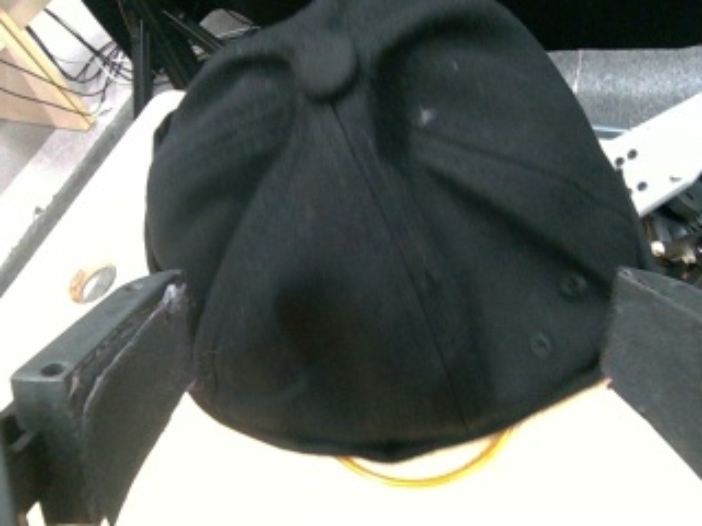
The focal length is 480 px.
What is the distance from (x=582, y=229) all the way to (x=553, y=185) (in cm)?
1.7

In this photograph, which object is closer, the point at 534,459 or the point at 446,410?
the point at 446,410

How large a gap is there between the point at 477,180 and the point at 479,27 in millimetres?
46

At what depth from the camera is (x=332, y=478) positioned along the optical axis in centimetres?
31.5

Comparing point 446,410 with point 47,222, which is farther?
point 47,222

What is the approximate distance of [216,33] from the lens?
154.8cm

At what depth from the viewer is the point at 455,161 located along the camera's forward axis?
0.138 meters

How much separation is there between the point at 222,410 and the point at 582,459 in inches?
9.41

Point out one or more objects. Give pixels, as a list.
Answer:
- black cap (395, 220)

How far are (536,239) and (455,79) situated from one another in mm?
53

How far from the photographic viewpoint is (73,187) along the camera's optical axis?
143.0 cm

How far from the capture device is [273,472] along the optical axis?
1.062ft

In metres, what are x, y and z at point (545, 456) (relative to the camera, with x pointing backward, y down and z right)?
(-0.298, 0.122, 0.121)

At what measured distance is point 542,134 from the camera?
145 mm

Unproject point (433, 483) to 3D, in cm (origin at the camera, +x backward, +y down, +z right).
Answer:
(-30.2, 14.0, 5.2)

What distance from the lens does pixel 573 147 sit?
14.8 centimetres

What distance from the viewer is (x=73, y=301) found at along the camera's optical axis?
435 millimetres

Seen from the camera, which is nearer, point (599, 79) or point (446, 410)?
point (446, 410)
